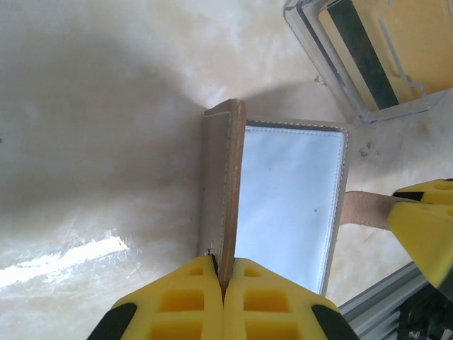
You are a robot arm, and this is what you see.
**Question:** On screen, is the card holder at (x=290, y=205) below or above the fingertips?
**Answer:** above

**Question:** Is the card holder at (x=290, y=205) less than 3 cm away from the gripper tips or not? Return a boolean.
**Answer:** false

